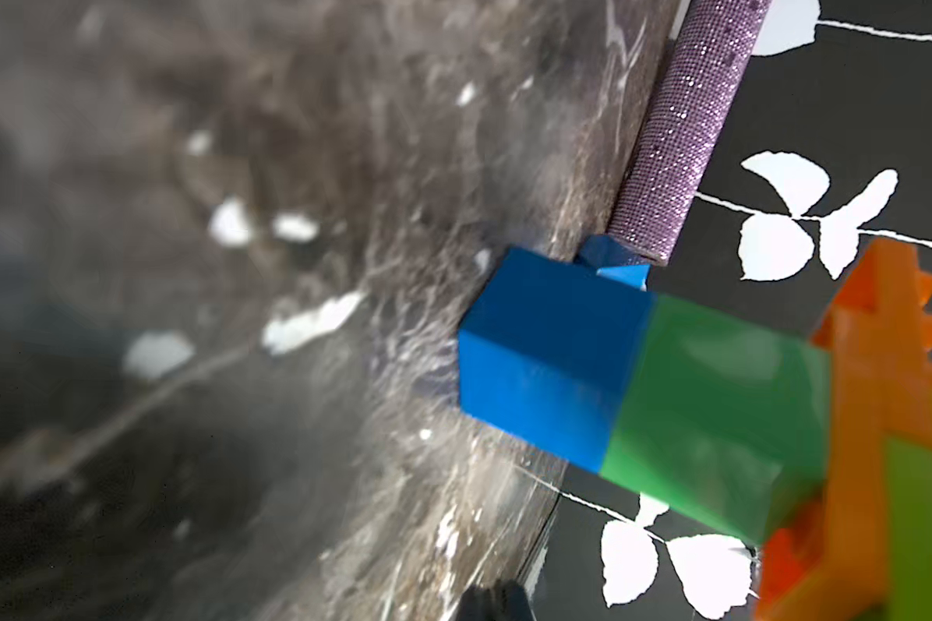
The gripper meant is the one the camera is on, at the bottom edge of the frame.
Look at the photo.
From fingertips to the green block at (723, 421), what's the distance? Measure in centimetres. 5.7cm.
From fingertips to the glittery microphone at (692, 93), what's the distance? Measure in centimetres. 26.2cm.
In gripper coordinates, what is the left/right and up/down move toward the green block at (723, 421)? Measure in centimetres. Right by 4.7cm; up by 2.2cm.
